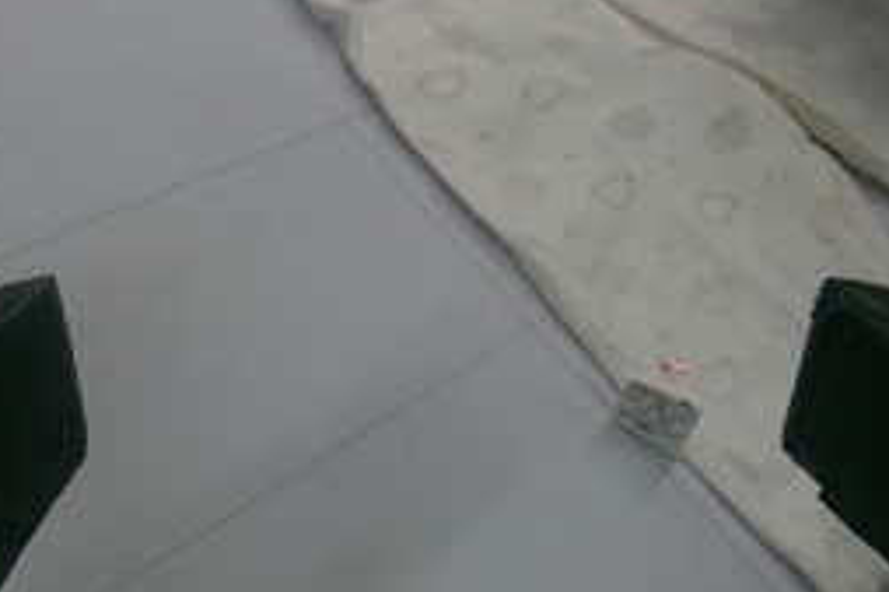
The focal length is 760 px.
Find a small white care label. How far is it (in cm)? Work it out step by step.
Position in the image: (663, 418)
Edges: (620, 399), (689, 434)
Size in pixels = sqrt((689 - 620)^2 + (434 - 399)^2) = 77 px
Physical size ≈ 1.9 cm
Distance from the camera = focal length * physical size / size in pixels = 760 * 1.9 / 77 = 18.8 cm
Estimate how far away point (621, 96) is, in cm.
26.7
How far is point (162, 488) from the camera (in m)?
0.175
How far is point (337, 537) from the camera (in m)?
0.177
